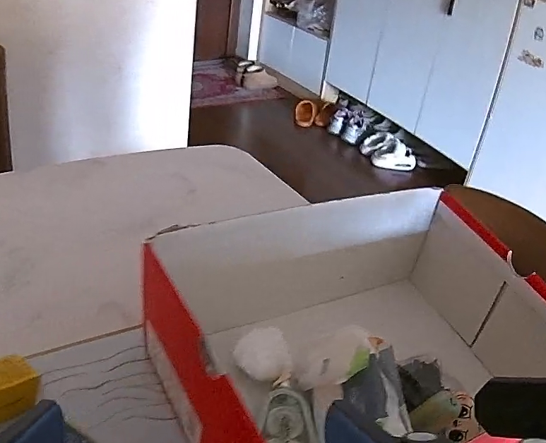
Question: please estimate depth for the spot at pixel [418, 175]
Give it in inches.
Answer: 94.1 inches

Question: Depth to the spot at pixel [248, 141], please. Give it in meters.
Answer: 2.465 meters

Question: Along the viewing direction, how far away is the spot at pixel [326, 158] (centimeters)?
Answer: 244.3 centimeters

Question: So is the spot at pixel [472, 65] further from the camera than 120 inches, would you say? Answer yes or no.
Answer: no

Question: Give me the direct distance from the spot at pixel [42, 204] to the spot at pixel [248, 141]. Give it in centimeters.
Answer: 196.6 centimeters

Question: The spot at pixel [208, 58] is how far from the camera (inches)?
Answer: 127.4 inches

